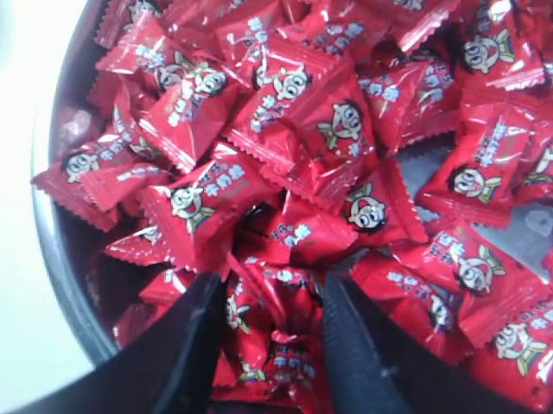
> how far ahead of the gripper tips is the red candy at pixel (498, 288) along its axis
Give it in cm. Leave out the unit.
0.6
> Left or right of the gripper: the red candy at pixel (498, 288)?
right
